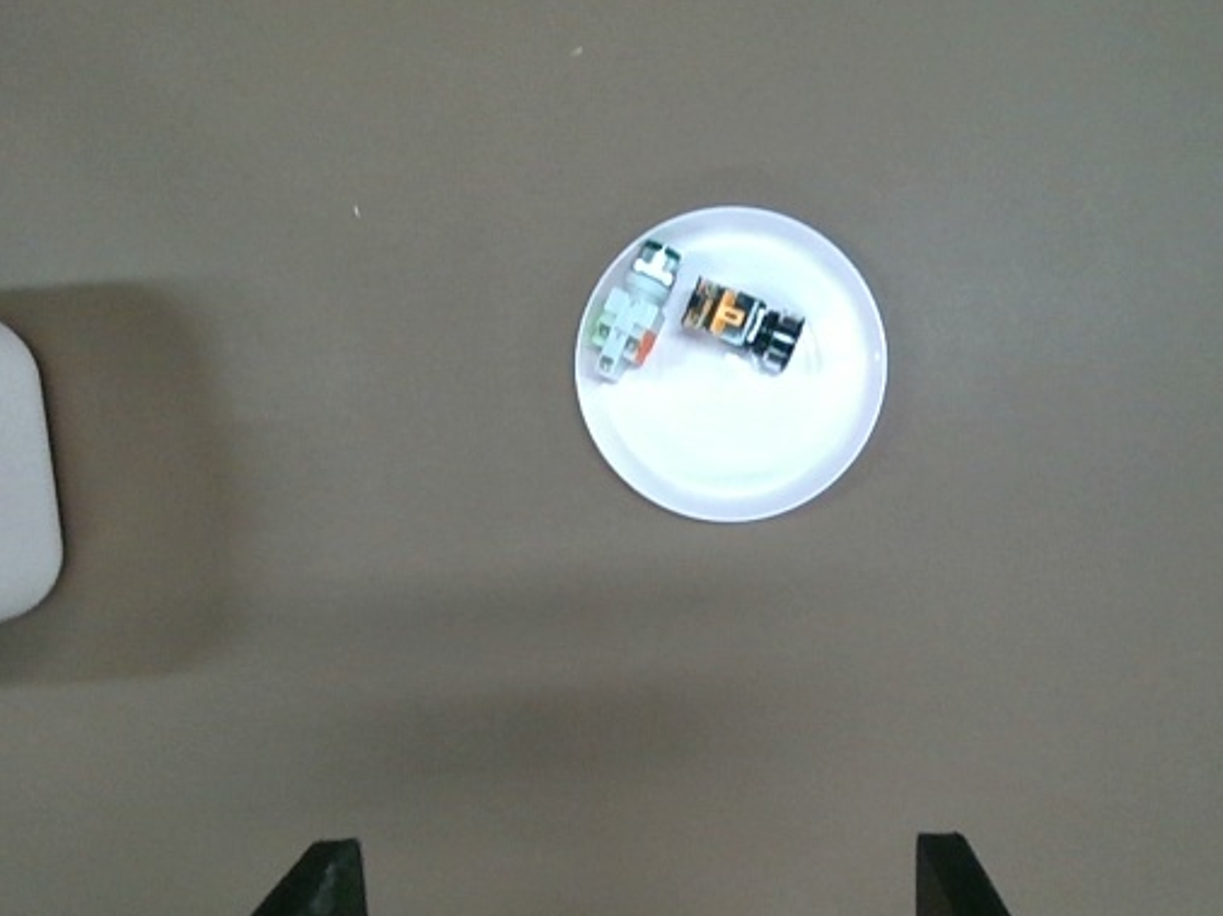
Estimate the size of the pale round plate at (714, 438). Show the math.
Actual span: about 18.5 cm
Edges: (731, 206), (731, 520)
Apparent span = 520 - 206 = 314 px
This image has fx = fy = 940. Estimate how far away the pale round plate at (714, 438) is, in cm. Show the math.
Distance from the camera = focal length * actual span / apparent span = 940 * 18.5 / 314 = 55.4 cm
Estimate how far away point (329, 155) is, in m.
0.574
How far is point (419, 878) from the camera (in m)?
0.610
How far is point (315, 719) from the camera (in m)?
0.606
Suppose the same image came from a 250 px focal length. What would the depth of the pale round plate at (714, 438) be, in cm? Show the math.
Distance from the camera = focal length * actual span / apparent span = 250 * 18.5 / 314 = 14.7 cm
